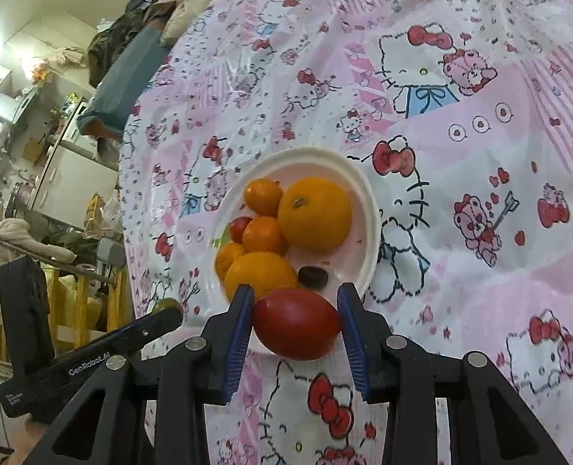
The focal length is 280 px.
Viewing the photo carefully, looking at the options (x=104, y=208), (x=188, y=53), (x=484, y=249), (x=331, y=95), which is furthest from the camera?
(x=104, y=208)

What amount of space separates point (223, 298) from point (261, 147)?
0.573 feet

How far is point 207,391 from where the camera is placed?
0.208 ft

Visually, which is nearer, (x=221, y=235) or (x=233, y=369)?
(x=233, y=369)

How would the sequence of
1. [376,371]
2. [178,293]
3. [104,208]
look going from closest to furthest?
[376,371] → [178,293] → [104,208]

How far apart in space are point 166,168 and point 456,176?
0.446 m

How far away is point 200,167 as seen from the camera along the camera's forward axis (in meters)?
0.389

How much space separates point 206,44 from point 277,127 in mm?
411

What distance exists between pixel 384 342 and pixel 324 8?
17.16 inches

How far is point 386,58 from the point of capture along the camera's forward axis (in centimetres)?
24.6

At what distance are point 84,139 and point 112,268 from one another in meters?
1.389

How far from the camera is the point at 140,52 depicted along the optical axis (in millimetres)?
556

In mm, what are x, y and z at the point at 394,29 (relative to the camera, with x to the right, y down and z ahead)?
(126, -239, 244)

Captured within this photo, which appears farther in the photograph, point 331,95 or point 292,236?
point 331,95

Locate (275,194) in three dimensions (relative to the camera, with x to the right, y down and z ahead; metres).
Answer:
(-0.011, -0.036, 0.268)

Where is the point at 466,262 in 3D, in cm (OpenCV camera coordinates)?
(12.5, 2.2, 16.3)

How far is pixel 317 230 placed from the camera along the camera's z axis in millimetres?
211

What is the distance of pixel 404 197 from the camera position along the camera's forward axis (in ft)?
0.640

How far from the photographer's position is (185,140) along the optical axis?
45.3 cm

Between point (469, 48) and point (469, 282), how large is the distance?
216 millimetres

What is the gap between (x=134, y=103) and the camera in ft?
1.648

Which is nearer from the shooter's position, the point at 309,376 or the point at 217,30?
the point at 309,376

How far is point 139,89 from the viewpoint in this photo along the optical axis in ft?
1.710
